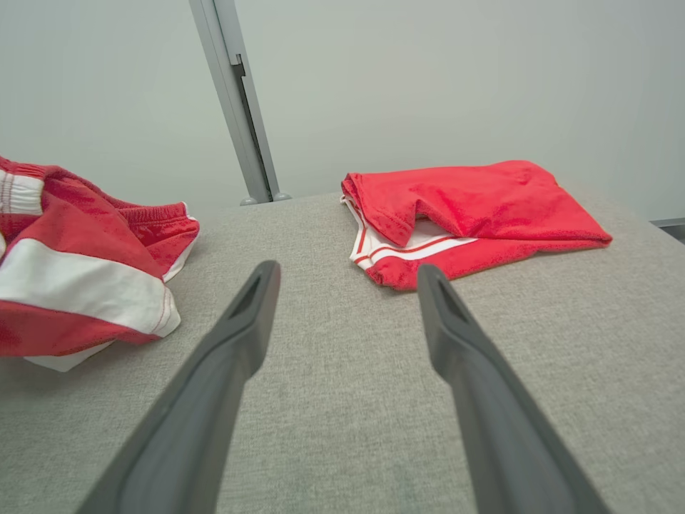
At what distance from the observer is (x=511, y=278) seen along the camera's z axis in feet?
0.835

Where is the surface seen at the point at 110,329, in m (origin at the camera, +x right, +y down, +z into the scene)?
(-0.136, 0.042, 0.205)

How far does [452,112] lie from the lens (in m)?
0.632

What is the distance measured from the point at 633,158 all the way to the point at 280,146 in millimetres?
724

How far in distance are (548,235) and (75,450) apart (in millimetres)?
346

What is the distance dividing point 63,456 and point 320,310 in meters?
0.165

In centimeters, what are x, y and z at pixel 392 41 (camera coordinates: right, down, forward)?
(8.1, -35.6, 56.3)

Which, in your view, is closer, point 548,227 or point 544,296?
point 544,296

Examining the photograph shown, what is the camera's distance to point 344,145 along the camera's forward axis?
26.17 inches

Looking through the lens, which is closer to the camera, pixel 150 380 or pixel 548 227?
pixel 150 380

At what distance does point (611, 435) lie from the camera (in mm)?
162

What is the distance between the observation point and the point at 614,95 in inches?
24.13

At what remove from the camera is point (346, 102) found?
619 mm

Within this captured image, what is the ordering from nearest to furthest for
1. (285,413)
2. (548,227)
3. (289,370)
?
(285,413), (289,370), (548,227)

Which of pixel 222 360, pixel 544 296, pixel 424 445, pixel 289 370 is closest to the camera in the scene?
pixel 222 360

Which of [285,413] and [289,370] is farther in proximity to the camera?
[289,370]

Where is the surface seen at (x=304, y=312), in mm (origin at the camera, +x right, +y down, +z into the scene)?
(-28, 39, 250)

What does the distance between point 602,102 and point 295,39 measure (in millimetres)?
570

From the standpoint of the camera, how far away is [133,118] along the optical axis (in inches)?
24.44

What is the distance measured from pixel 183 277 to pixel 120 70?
0.490 m

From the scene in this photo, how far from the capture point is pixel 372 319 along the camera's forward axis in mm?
237

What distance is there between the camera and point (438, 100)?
619 mm

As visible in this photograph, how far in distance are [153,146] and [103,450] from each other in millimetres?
604
